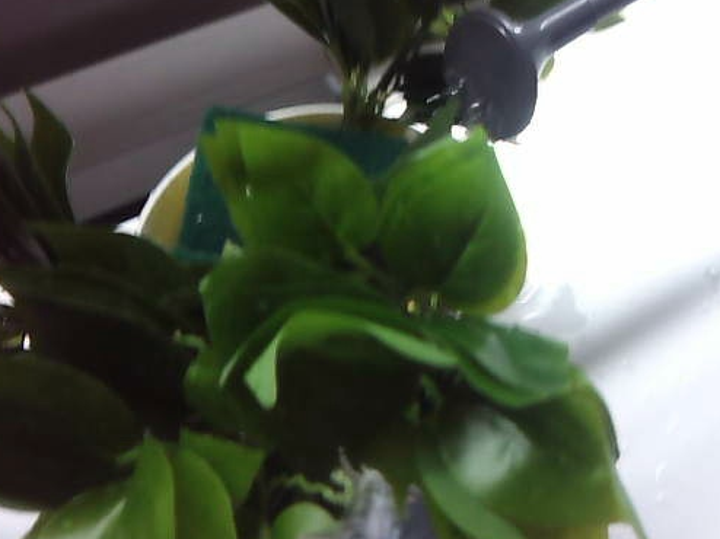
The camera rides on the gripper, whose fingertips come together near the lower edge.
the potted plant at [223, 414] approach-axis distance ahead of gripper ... 6.7 centimeters
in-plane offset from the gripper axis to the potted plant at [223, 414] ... 5.3 centimeters left, 4.4 centimeters down
